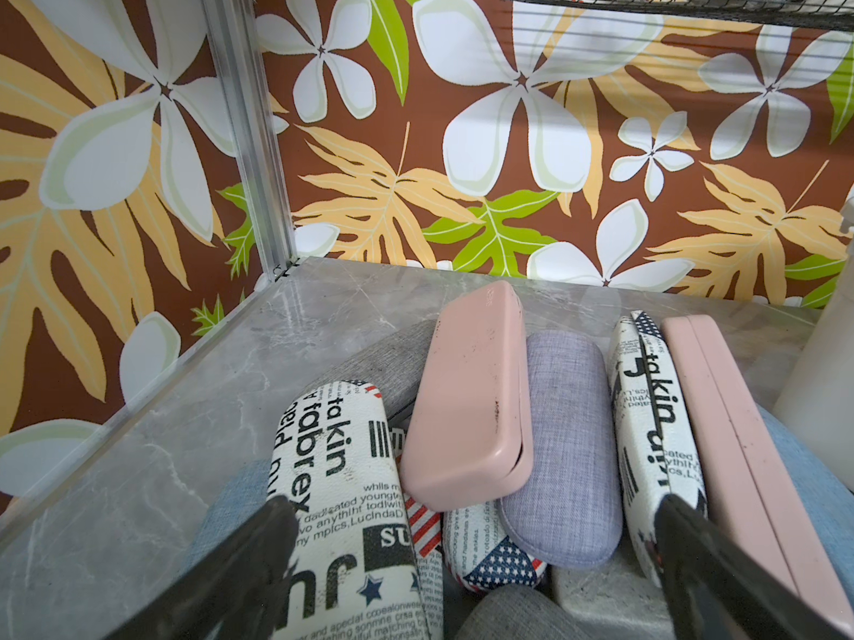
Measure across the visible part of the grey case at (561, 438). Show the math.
Real size ≈ 14.7 cm
Edges: (561, 331), (561, 566)
Size in pixels = 566 - 331 = 235 px
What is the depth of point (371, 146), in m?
0.464
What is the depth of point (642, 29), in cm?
38.4
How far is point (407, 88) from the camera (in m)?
0.428
